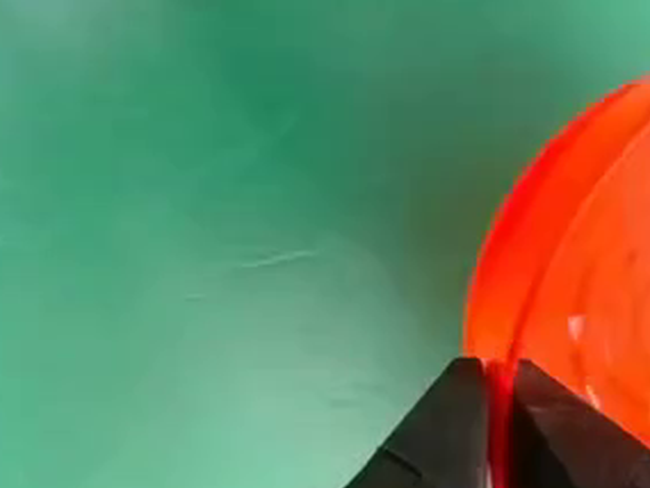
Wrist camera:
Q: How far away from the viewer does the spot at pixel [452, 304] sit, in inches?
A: 6.6in.
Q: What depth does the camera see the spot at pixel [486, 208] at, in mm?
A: 164mm.
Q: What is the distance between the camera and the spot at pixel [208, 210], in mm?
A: 163mm.
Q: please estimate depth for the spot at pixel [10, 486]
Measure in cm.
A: 17.3cm.
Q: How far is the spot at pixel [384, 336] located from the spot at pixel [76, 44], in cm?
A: 8.7cm.
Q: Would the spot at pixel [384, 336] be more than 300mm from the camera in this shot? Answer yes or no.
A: No.
